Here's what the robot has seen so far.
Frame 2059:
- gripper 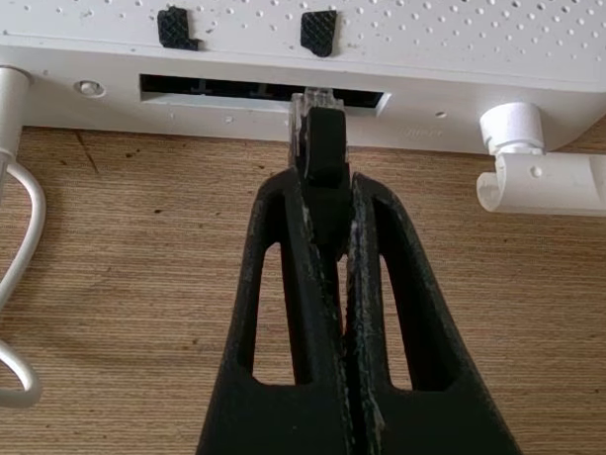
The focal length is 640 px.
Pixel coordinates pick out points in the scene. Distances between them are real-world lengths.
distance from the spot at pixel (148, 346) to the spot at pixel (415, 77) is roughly 3.2 inches
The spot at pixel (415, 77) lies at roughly 5.3 inches from the camera.
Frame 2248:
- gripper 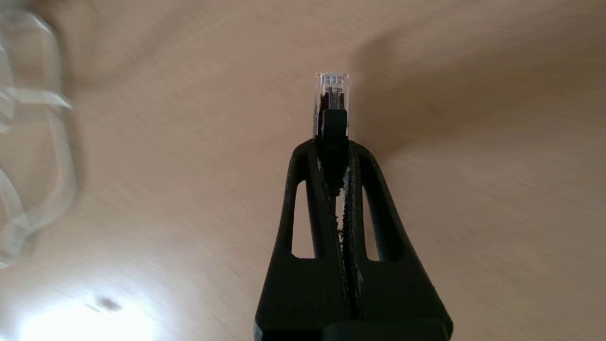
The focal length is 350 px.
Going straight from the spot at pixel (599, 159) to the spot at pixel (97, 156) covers 8.1 inches.
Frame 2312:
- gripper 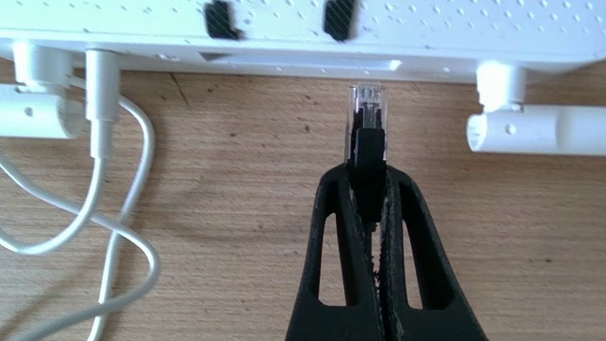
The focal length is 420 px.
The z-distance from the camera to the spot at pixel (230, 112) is 5.6 inches.
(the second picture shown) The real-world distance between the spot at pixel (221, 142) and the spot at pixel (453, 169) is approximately 3.6 inches.
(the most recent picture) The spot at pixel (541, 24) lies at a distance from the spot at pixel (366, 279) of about 3.1 inches.
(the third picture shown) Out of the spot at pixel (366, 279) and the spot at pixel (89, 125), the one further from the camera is the spot at pixel (89, 125).
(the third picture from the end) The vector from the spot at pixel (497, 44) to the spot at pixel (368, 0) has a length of 1.2 inches.
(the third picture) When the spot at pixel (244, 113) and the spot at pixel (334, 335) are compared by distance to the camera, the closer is the spot at pixel (334, 335).
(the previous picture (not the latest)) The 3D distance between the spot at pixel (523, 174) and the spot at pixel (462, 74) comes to 1.5 inches.
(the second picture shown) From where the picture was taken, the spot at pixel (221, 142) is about 5.9 inches away.
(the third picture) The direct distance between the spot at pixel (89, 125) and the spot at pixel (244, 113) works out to 2.0 inches.
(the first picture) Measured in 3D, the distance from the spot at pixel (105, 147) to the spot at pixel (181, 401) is 2.5 inches.
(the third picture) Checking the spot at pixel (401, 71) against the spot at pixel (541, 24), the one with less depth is the spot at pixel (541, 24).
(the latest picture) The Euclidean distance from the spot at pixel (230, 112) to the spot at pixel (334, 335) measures 3.5 inches.
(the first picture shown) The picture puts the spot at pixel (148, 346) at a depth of 5.4 inches.
